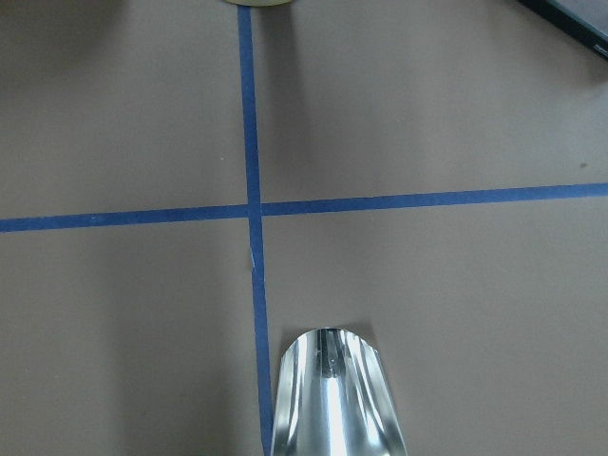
**How far off is the surface at x=539, y=321 from whoever took this picture (inches)? Answer in JSON.**
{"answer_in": 13.6}

**what depth is the surface at x=350, y=19 at
Use inches. Answer in JSON.**
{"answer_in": 13.5}

**Tell me the distance between the camera and the surface at x=590, y=81. Use inches. Answer in JSON.**
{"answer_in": 13.7}

**If I'm looking through this camera, how far away is the surface at x=461, y=327 (inches)? Answer in JSON.**
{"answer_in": 13.5}

**Can you estimate how far the surface at x=110, y=86 is from the surface at x=461, y=327 (inches)? Answer in JSON.**
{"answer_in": 13.0}

**How long would a straight line from the surface at x=539, y=321 to the surface at x=590, y=81 be (inches)? Answer in JSON.**
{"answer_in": 7.7}

